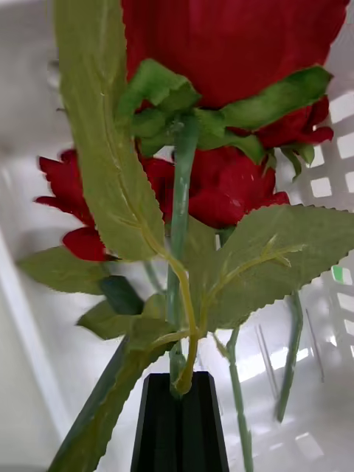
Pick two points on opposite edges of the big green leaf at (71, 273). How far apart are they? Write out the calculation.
True size ≈ 5.5 cm
Edges: (30, 255), (99, 286)
Size in the image = √((99 - 30)² + (286 - 255)²) = 76 px
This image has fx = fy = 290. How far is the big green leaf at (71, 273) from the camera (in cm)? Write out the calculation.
Depth = focal length · true size / size in the image = 290 · 5.5 / 76 = 21.0 cm
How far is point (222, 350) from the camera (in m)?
0.256
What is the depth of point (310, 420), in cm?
26.0
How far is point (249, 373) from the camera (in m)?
0.263
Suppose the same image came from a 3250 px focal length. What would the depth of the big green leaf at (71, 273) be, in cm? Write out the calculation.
Depth = focal length · true size / size in the image = 3250 · 5.5 / 76 = 235.2 cm
